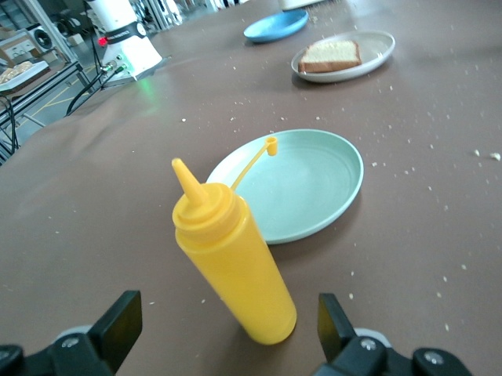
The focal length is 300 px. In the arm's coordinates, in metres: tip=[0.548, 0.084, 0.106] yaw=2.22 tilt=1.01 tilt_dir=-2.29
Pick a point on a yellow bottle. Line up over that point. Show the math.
Yellow bottle: at (218, 234)
Going straight down, the gripper lands at: (283, 371)
Offset right in the image ≈ 0.001 m
Offset up in the image ≈ 0.023 m
Image right, in the arm's axes = (cos(yaw), sin(yaw)) = (cos(2.22), sin(2.22)) = (-0.605, 0.797)
Image up, in the arm's axes = (-sin(yaw), cos(yaw)) = (-0.797, -0.605)
Move = offset right * image right + offset up * image up = 0.001 * (-0.605, 0.797) + 0.023 * (-0.797, -0.605) = (-0.019, -0.013) m
New position = tip + move = (0.548, 0.084) + (-0.019, -0.013) = (0.529, 0.071) m
Length of the move = sqrt((-0.019)^2 + (-0.013)^2) = 0.023 m
Lined up to begin with (within 0.02 m)? 0.023 >= 0.02, so no
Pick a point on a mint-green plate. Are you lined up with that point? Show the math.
Mint-green plate: at (296, 189)
Going straight down, the gripper lands at: (283, 371)
Offset right in the image ≈ 0.036 m
Offset up in the image ≈ 0.200 m
Image right, in the arm's axes = (cos(yaw), sin(yaw)) = (cos(2.22), sin(2.22)) = (-0.605, 0.797)
Image up, in the arm's axes = (-sin(yaw), cos(yaw)) = (-0.797, -0.605)
Move = offset right * image right + offset up * image up = 0.036 * (-0.605, 0.797) + 0.200 * (-0.797, -0.605) = (-0.181, -0.092) m
New position = tip + move = (0.548, 0.084) + (-0.181, -0.092) = (0.367, -0.008) m
Length of the move = sqrt((-0.181)^2 + (-0.092)^2) = 0.203 m
Lined up (within 0.02 m)? 0.203 >= 0.02, so no
